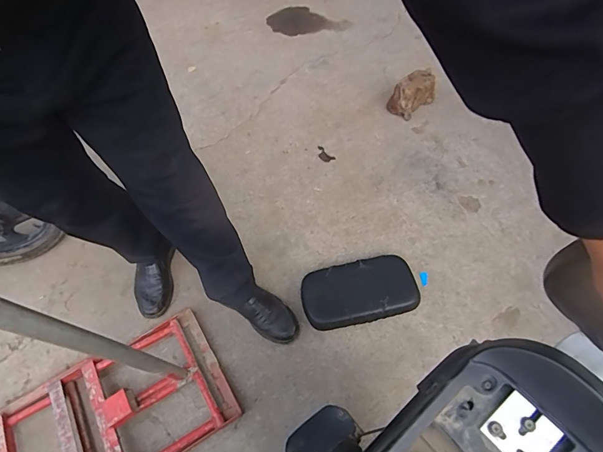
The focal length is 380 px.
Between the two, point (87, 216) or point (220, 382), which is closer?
point (87, 216)

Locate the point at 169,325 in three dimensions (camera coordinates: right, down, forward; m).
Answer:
(-0.346, 0.261, 0.995)

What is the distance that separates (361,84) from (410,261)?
2.377ft

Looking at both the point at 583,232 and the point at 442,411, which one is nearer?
the point at 583,232

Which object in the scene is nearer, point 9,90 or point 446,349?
point 9,90

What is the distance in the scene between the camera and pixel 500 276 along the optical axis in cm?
103.5

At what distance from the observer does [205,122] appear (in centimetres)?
134.5

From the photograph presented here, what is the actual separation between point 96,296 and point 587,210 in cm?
117.9

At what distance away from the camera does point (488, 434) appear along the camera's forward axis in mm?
363

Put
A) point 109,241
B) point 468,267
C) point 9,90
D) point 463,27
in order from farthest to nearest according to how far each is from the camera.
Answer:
point 468,267 → point 109,241 → point 9,90 → point 463,27

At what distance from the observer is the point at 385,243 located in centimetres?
110.6

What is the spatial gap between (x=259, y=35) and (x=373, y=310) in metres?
1.27

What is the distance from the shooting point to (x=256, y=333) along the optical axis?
98.9 centimetres

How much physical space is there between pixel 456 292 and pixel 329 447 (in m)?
0.56

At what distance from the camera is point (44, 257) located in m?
1.12

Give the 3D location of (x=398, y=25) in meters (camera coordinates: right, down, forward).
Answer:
(0.375, -0.773, 1.475)

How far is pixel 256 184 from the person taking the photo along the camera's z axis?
1227 millimetres

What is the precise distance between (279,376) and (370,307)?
0.930 feet

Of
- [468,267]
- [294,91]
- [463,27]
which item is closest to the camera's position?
[463,27]

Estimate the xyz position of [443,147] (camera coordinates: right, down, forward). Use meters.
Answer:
(0.465, -0.257, 1.255)

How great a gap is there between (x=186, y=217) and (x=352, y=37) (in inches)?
45.04

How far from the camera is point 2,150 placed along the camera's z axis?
51.6 centimetres

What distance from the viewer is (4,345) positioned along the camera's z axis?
39.99 inches
